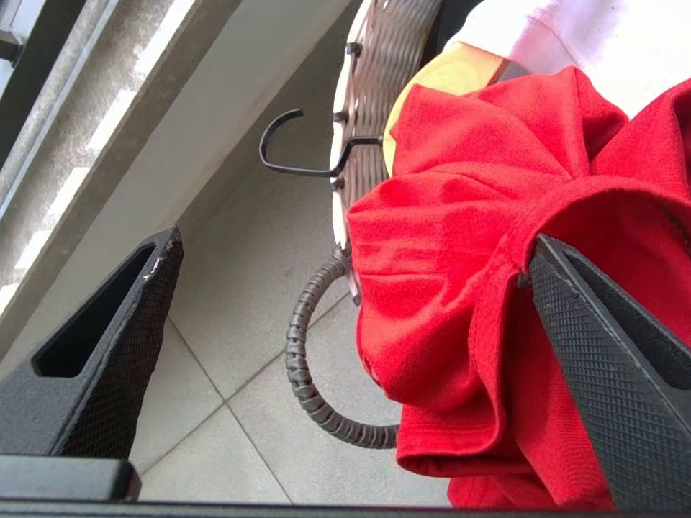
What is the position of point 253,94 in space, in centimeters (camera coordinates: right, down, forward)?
(-11.3, -20.3, 57.2)

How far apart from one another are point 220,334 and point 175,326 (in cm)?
10.4

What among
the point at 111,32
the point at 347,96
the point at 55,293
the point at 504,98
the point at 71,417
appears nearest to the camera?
the point at 71,417

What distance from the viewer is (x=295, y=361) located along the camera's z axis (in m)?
0.259

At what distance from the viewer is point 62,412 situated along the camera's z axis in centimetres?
6.7

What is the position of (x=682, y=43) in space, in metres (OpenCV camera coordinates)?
(0.154, -0.099, 0.225)

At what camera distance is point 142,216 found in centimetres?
62.7

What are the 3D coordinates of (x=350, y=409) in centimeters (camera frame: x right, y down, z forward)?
(0.7, 22.6, 70.0)

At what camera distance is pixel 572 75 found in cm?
22.2

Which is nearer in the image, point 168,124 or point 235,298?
point 168,124

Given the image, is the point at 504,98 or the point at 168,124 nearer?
the point at 504,98

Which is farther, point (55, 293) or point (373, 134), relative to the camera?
point (55, 293)

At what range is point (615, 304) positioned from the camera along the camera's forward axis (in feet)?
0.327

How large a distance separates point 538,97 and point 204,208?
23.41 inches

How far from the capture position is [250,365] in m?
0.774

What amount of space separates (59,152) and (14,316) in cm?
26.4

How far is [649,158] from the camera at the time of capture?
0.561 ft

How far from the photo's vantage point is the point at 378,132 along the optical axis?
31.9 centimetres

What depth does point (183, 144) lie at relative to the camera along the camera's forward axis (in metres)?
0.557

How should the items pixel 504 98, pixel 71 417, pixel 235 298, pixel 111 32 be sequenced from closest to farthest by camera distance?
pixel 71 417
pixel 504 98
pixel 111 32
pixel 235 298

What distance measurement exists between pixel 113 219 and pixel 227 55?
25.8cm

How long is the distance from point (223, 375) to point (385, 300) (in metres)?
0.674

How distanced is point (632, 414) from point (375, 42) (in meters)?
0.268
